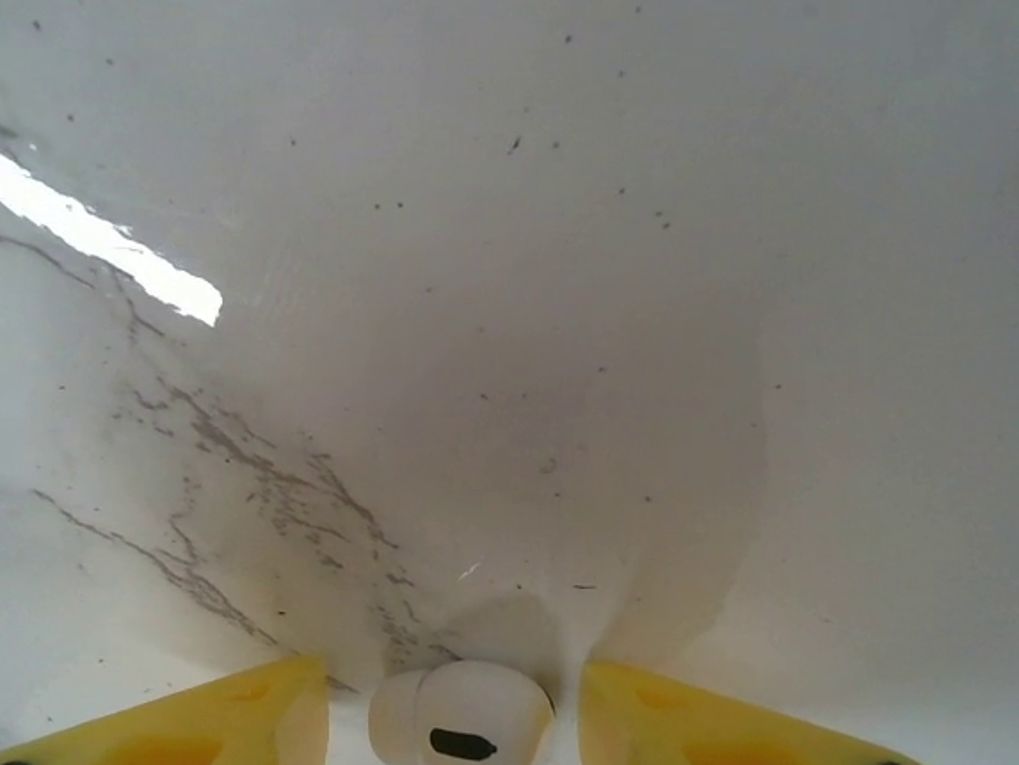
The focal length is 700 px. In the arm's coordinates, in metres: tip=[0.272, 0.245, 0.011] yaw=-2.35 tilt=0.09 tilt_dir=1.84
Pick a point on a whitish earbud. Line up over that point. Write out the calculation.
Whitish earbud: at (459, 724)
Where the gripper would land: (460, 682)
Gap right in the picture ~ 0.000 m
Gap up in the picture ~ 0.004 m
Picture right, in the arm's axes = (cos(yaw), sin(yaw)) = (cos(-2.35), sin(-2.35)) = (-0.703, -0.711)
Picture up, in the arm's axes = (-sin(yaw), cos(yaw)) = (0.711, -0.703)
Move = gap right * picture right + gap up * picture up = 0.000 * (-0.703, -0.711) + 0.004 * (0.711, -0.703) = (0.003, -0.003) m
New position = tip + move = (0.272, 0.245) + (0.003, -0.003) = (0.275, 0.242) m
Length of the move = sqrt(0.003**2 + (-0.003)**2) = 0.004 m
Lined up before the move (within 0.02 m)? 0.004 < 0.02, so yes
